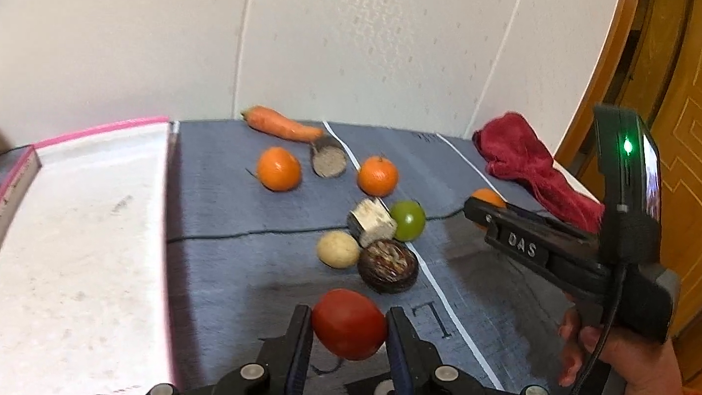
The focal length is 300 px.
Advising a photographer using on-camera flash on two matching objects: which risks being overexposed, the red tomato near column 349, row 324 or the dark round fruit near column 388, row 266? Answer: The red tomato
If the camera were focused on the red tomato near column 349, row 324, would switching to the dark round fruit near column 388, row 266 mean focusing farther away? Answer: Yes
